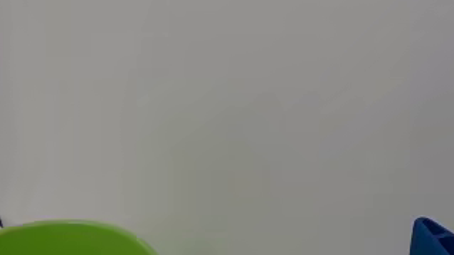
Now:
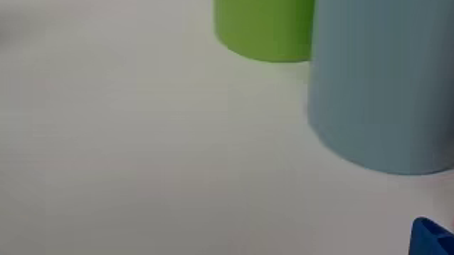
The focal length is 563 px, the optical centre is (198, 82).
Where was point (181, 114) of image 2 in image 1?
out of view
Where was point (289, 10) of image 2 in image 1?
out of view
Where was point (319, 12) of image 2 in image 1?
out of view
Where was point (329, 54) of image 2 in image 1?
out of view
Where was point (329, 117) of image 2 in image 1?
out of view
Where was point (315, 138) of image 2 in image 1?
out of view
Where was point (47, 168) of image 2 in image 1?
out of view
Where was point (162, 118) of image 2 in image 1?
out of view
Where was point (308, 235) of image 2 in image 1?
out of view
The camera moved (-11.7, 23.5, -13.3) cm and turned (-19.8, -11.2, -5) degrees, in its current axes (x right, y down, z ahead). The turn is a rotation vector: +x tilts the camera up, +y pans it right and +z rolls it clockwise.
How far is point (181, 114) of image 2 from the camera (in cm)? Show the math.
Same point in image 1: out of view, so can't triangulate
Estimated depth ≈ 52.7 cm
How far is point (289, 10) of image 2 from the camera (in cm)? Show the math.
Same point in image 1: out of view, so can't triangulate
Estimated depth ≈ 54.9 cm
